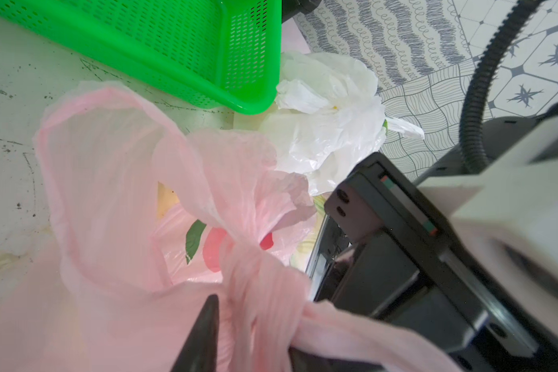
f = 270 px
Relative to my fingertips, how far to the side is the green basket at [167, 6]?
11.6 cm left

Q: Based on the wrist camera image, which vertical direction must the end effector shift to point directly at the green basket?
up

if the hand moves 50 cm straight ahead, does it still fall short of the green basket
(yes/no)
no

